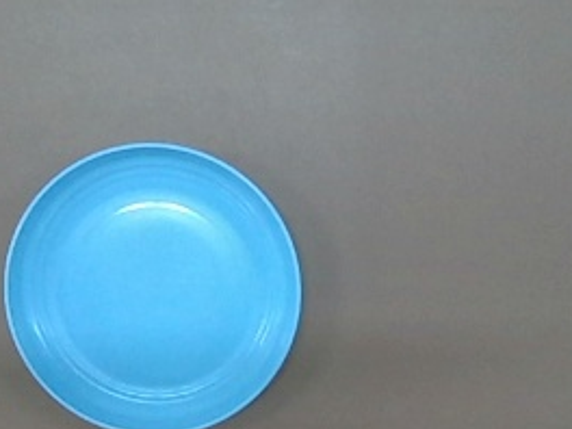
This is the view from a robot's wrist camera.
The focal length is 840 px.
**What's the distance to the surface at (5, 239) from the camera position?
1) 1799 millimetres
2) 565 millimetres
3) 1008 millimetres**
2

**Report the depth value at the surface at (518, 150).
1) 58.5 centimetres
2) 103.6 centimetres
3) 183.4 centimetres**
1

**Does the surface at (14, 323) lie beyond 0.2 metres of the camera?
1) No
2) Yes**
2

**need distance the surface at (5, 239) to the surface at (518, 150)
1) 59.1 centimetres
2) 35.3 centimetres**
2

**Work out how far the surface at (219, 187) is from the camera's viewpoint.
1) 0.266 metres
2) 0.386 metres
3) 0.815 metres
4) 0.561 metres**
4

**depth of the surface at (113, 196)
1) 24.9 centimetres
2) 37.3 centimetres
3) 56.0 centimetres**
3

